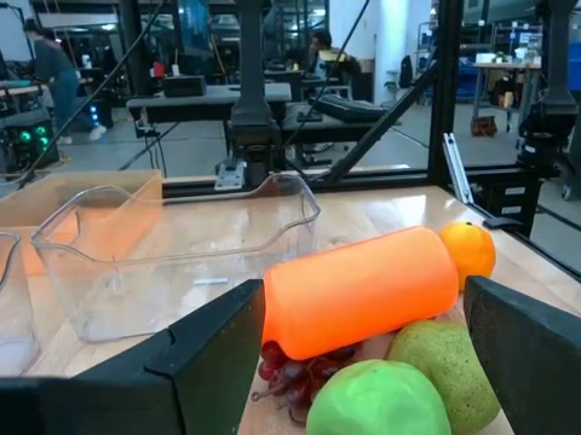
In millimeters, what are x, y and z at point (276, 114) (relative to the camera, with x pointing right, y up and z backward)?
(-38, 301, -1152)

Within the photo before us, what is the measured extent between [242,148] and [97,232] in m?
0.317

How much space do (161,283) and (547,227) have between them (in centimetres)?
271.9

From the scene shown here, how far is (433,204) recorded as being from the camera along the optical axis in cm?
66.6

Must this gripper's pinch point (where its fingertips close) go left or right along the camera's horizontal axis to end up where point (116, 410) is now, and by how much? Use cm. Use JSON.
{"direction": "left", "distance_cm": 4.1}

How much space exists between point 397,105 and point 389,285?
0.524 metres

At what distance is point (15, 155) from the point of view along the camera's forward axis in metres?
4.130

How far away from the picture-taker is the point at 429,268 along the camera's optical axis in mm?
279

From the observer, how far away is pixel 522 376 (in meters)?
0.076

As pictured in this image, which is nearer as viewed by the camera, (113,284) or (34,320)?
(113,284)

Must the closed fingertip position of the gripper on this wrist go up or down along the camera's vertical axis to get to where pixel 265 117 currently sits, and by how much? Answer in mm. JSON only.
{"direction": "up", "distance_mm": 198}

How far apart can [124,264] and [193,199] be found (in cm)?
39.4

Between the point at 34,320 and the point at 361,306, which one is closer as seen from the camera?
the point at 361,306

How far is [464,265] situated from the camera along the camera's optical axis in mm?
364

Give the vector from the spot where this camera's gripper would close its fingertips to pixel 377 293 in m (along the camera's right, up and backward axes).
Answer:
(0.041, -0.034, -0.165)

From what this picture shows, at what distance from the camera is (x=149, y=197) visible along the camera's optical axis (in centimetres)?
65.0

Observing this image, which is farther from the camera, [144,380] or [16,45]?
[16,45]

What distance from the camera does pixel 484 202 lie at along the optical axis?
30.71 inches

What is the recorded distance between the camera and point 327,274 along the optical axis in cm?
27.8

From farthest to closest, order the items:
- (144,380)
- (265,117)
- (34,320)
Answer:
(265,117)
(34,320)
(144,380)

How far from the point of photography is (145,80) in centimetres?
115.8

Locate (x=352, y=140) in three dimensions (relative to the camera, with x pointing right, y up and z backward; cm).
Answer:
(18.5, 22.5, -114.1)

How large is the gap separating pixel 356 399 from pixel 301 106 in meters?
1.287

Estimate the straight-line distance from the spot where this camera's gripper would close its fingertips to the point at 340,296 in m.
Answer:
0.167

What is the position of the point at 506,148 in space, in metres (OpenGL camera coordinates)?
(2.210, 0.714, -3.809)

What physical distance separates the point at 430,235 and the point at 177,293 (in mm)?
230

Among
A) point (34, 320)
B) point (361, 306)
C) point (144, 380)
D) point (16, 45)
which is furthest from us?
point (16, 45)
